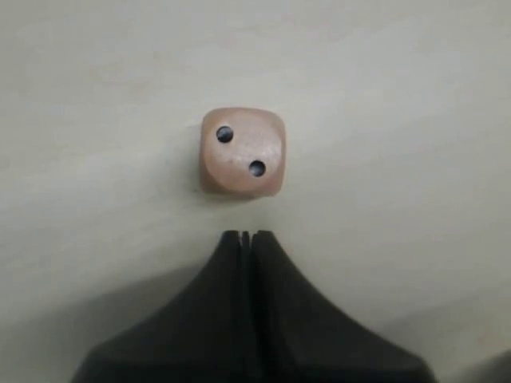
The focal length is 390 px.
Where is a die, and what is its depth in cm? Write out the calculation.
Location: (242, 161)
Edges: (242, 108), (242, 196)
Size in pixels = 196 − 108 = 88 px
Actual size ≈ 3.0 cm
Distance = focal length × actual size ÷ size in pixels = 390 × 3.0 ÷ 88 = 13.3 cm
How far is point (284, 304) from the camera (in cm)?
7.5
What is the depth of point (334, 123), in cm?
16.7
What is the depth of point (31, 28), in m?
0.158
